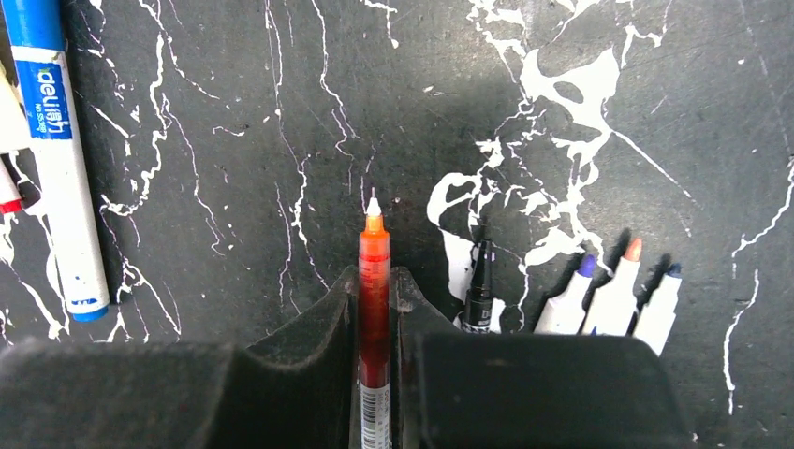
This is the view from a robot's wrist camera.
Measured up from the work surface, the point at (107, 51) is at 0.0 centimetres.
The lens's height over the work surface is 13.7 centimetres.
